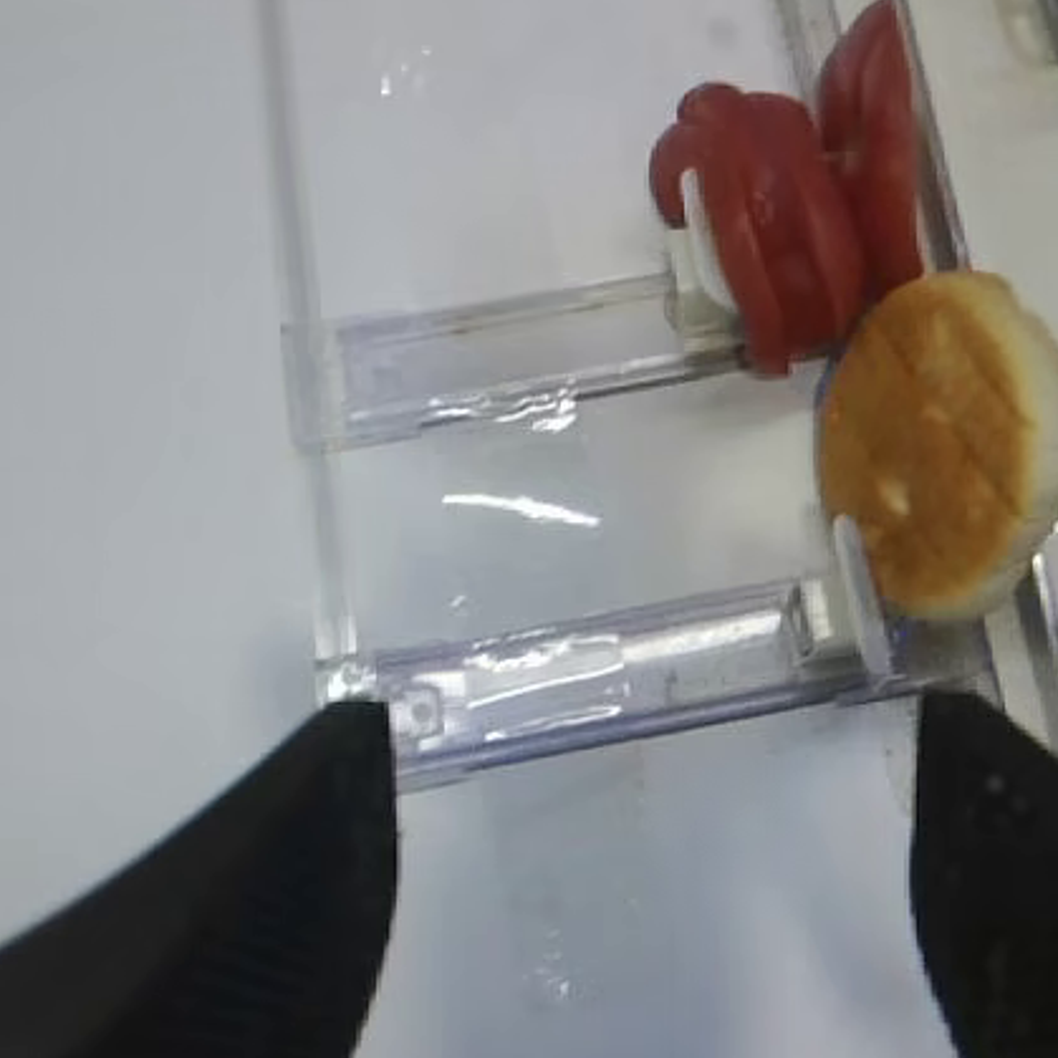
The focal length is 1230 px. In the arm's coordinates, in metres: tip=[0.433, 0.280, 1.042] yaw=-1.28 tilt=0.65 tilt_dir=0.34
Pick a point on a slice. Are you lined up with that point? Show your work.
Slice: pixel (950, 430)
Where the gripper would land if it went straight down: (672, 825)
Offset right in the picture ≈ 0.071 m
Offset up in the picture ≈ 0.093 m
Picture right, in the arm's axes = (cos(yaw), sin(yaw)) = (cos(-1.28), sin(-1.28)) = (0.287, -0.958)
Picture up, in the arm's axes = (-sin(yaw), cos(yaw)) = (0.958, 0.287)
Move = offset right × picture right + offset up × picture up = 0.071 × (0.287, -0.958) + 0.093 × (0.958, 0.287) = (0.109, -0.041) m
Goal = tip + move = (0.433, 0.280) + (0.109, -0.041) = (0.542, 0.239) m
Length of the move = √(0.109² + (-0.041)²) = 0.116 m
Lined up (within 0.02 m)? 0.116 ≥ 0.02, so no
